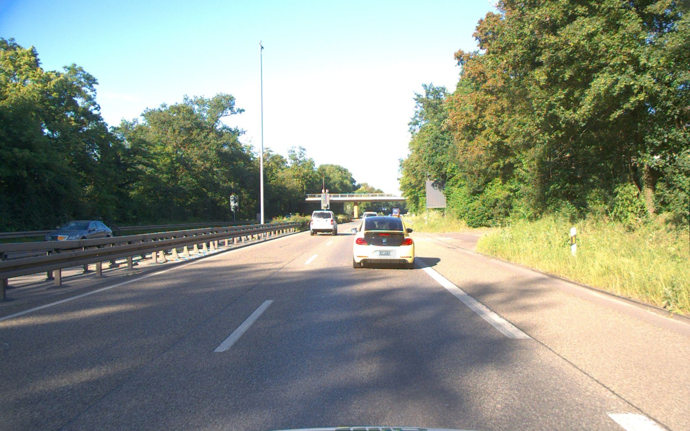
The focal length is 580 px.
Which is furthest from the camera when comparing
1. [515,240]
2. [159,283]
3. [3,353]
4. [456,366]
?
[515,240]

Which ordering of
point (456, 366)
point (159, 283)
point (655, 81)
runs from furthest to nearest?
1. point (655, 81)
2. point (159, 283)
3. point (456, 366)

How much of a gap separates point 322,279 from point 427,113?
49.0 m

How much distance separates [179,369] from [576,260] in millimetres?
11256

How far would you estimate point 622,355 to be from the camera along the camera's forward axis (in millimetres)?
6554

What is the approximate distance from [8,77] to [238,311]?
138 feet

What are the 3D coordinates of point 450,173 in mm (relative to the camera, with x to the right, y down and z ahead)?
(9247, -3449, 53965)

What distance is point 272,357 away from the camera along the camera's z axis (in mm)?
6323

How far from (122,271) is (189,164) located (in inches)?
2261

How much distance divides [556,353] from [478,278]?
26.4ft

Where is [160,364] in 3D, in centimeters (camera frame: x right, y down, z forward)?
(-197, 150, 599)

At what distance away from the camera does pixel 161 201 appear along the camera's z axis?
6663cm

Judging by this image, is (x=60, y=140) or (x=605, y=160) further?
(x=60, y=140)

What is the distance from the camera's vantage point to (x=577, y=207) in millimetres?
24281

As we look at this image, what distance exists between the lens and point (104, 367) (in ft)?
19.0

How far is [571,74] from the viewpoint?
19.6m

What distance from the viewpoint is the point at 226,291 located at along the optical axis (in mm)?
11806

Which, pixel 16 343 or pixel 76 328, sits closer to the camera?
pixel 16 343

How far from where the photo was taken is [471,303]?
1038 cm

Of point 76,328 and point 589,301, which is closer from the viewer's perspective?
point 76,328

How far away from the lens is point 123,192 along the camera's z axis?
5666 centimetres

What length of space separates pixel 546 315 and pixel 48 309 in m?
8.03

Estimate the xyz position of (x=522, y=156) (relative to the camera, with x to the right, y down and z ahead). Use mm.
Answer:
(8452, -2598, 28484)
